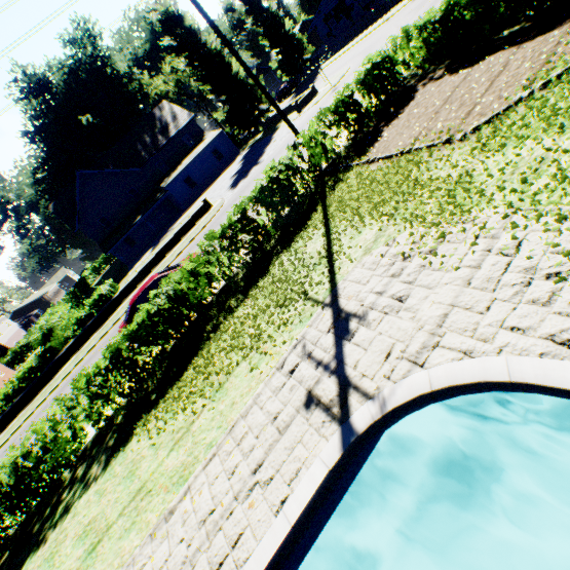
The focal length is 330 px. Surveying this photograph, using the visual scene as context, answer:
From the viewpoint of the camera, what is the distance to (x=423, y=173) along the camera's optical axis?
26.2 ft

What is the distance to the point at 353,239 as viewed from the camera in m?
8.19

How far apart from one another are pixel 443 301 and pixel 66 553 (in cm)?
988

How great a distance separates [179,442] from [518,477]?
21.9 feet

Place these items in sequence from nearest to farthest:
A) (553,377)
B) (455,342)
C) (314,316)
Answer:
1. (553,377)
2. (455,342)
3. (314,316)

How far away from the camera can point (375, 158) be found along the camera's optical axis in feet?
34.3

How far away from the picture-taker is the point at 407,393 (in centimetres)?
450

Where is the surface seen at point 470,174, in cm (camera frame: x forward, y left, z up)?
(657, -385, 230)

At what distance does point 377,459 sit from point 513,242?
12.7ft

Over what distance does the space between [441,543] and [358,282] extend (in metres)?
4.76

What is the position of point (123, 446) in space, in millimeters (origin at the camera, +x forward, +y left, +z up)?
(9437, 4420, -4411)

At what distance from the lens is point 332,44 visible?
46.3m

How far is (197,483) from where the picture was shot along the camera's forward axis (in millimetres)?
6373

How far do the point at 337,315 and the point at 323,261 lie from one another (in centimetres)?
226

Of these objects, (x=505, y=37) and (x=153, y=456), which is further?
(x=505, y=37)

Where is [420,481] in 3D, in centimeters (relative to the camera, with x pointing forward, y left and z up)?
(552, -225, -322)

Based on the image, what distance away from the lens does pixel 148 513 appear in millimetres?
6830

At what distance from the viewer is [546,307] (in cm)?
397

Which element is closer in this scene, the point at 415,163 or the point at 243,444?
the point at 243,444

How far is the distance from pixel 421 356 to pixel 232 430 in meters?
3.99

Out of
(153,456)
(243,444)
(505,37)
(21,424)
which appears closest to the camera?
(243,444)

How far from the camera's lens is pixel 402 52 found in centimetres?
1376
